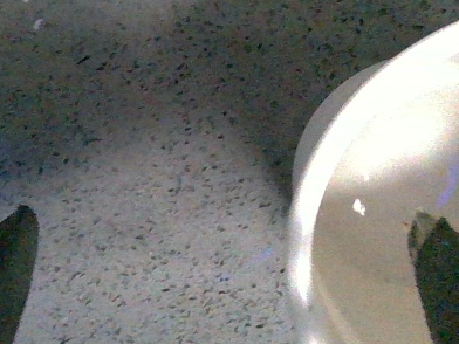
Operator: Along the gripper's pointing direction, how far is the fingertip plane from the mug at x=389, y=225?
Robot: 1.8 in
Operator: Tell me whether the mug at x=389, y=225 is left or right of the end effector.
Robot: right
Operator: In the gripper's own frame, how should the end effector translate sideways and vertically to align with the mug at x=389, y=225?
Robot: 2.6 in to the right and 1.7 in down
